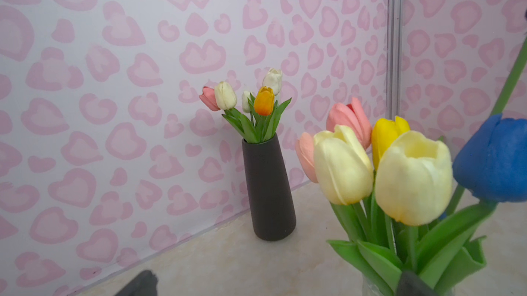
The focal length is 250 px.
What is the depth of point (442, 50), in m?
0.701
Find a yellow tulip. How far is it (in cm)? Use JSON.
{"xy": [388, 130], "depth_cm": 18.9}
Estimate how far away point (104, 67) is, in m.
0.466
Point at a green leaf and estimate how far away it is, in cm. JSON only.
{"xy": [346, 248], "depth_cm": 15.1}
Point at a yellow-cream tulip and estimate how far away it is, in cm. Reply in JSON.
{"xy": [413, 180], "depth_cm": 11.0}
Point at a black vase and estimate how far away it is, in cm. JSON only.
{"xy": [266, 177], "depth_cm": 48.6}
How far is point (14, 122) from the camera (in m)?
0.420
